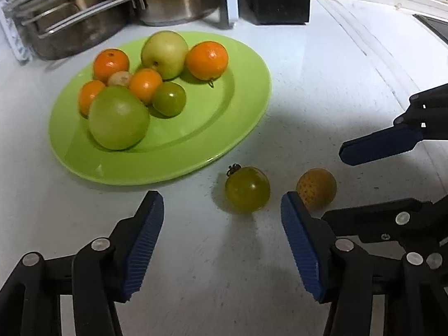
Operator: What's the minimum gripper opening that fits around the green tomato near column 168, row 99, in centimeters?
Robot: 2.8 centimeters.
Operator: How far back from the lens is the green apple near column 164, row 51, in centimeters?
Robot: 23.1 centimeters.
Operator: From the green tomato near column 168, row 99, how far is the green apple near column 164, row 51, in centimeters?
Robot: 5.7 centimeters.
